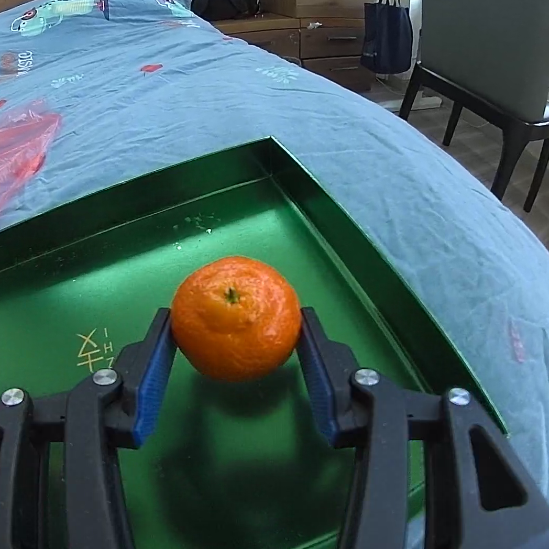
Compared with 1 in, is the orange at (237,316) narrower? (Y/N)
N
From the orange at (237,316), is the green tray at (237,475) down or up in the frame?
down
